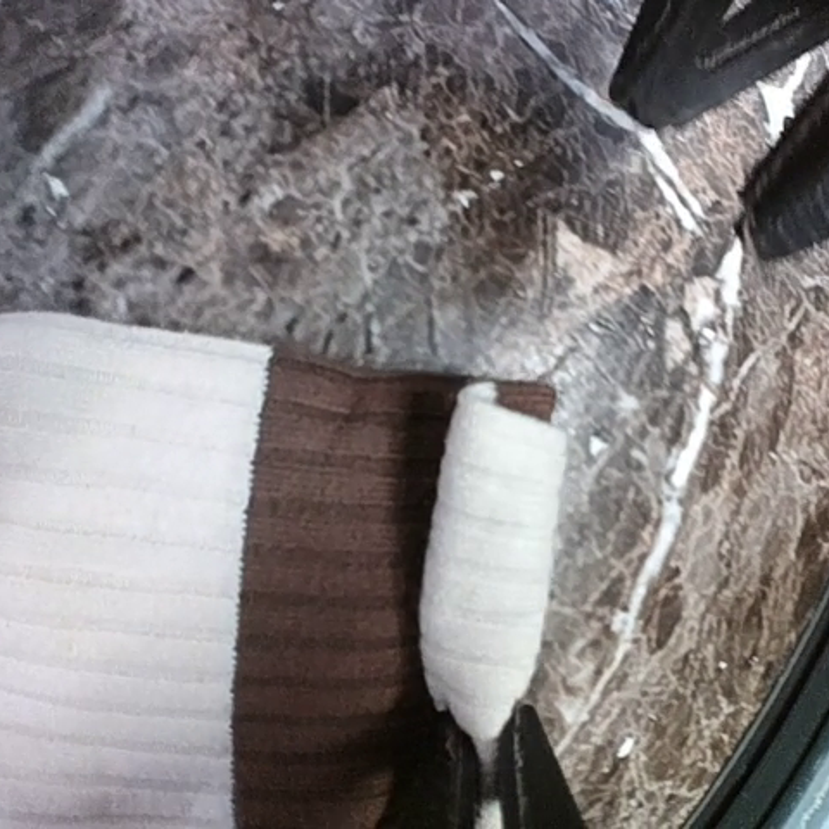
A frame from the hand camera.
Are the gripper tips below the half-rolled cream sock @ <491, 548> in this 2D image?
yes
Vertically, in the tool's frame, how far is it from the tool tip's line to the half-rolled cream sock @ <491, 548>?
up by 3.4 cm
